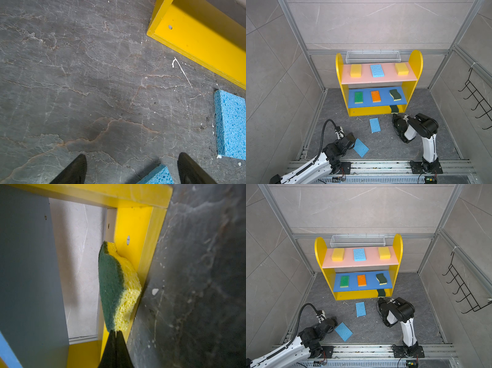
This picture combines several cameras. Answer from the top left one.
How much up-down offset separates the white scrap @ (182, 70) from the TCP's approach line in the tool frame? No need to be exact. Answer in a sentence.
The TCP, moving up or down in the tool frame to center on the white scrap @ (182, 70), needs to go 27 mm up.
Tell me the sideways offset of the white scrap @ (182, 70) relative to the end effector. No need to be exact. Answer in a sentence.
Measured sideways from the fingers, the position of the white scrap @ (182, 70) is 105 mm right.
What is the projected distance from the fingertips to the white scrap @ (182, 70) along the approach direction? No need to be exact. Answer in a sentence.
Only counting the approach direction, the white scrap @ (182, 70) is forward of the fingertip plane by 173 mm.
